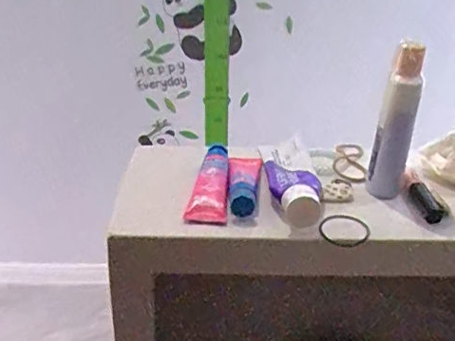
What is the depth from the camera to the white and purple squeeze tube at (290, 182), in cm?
51.3
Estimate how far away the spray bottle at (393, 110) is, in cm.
47.9
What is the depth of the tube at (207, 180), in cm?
50.4
